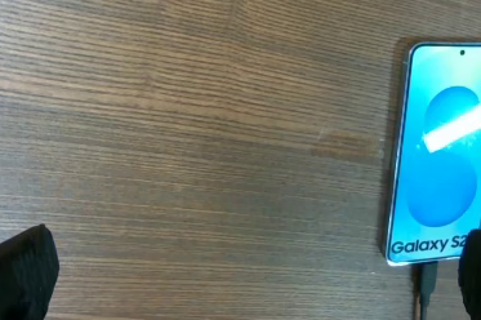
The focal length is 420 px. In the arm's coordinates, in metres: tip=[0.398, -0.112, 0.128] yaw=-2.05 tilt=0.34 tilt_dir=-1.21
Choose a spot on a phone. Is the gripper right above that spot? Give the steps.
Phone: at (458, 70)
Spot straight below the gripper: (203, 112)
Offset right in the picture ≈ 0.151 m
Offset up in the picture ≈ 0.021 m
Picture right, in the arm's axes = (cos(yaw), sin(yaw)) = (cos(-2.05), sin(-2.05)) = (-0.461, -0.887)
Picture up, in the arm's axes = (-sin(yaw), cos(yaw)) = (0.887, -0.461)
Move = offset right * picture right + offset up * picture up = 0.151 * (-0.461, -0.887) + 0.021 * (0.887, -0.461) = (-0.051, -0.144) m
New position = tip + move = (0.398, -0.112) + (-0.051, -0.144) = (0.347, -0.256) m
Distance to move = sqrt((-0.051)^2 + (-0.144)^2) = 0.153 m
Lined up (within 0.02 m)? 0.153 >= 0.02, so no
